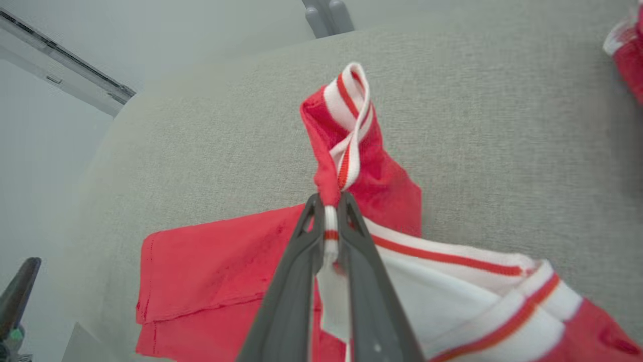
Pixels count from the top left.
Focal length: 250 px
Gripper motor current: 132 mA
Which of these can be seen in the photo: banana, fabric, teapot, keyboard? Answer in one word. Fabric
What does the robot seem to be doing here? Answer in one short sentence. The gripper is handling a piece of red and white fabric on a grey surface.
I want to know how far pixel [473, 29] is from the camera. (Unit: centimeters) 24.4cm
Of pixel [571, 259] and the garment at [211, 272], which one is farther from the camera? the garment at [211, 272]
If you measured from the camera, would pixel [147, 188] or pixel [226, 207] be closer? pixel [226, 207]
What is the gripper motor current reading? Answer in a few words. 132 mA
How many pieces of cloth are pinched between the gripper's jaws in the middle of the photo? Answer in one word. One
